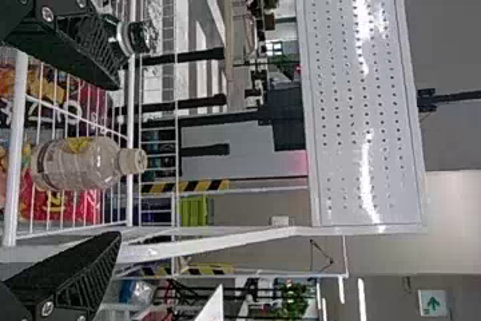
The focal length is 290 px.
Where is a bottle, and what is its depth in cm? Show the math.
Position in the image: (83, 163)
Edge pixels: (31, 165), (145, 161)
Size in the image = √((145 - 31)² + (165 - 161)²) = 114 px
Real size ≈ 12.6 cm
Distance from the camera = focal length × real size / size in the image = 290 × 12.6 / 114 = 32.1 cm
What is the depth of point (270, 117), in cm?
145.6
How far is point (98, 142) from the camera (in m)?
0.33
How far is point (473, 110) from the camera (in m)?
2.25
